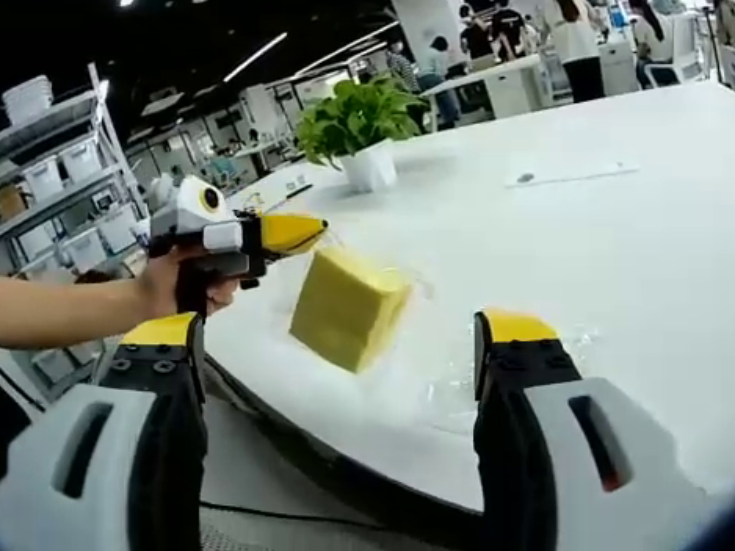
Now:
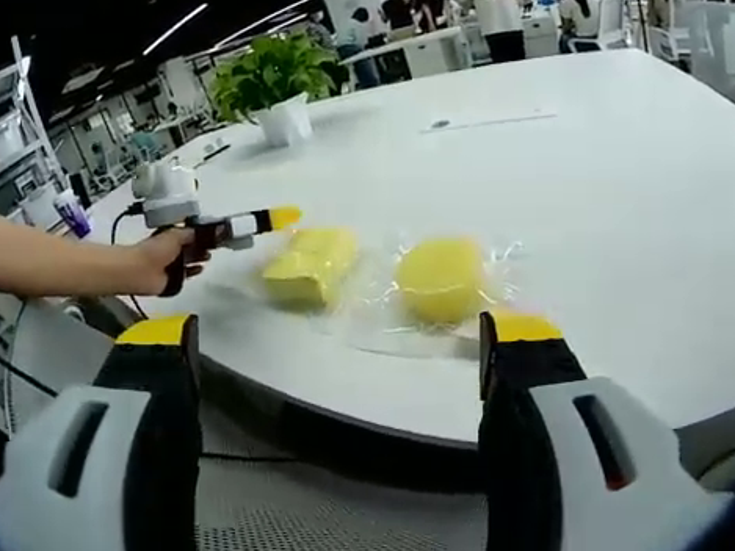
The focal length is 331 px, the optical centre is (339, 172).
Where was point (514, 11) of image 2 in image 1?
[590, 37]
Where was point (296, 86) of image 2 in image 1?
[381, 133]
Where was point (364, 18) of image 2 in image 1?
[443, 47]
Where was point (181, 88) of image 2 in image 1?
[262, 114]
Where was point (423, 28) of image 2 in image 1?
[502, 57]
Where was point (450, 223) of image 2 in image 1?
[528, 297]
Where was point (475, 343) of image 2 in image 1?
hidden
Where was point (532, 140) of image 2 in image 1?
[613, 201]
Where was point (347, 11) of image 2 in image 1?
[425, 40]
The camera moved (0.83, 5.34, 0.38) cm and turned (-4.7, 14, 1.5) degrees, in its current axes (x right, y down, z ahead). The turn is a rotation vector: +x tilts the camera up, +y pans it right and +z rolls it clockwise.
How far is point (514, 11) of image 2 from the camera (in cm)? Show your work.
Match in image 1: (590, 37)
Lens distortion: too large to triangulate
Depth by eye ~ 218.4 cm
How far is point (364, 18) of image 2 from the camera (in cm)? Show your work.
Match in image 1: (443, 47)
Lens distortion: too large to triangulate
Depth by eye ~ 527.5 cm
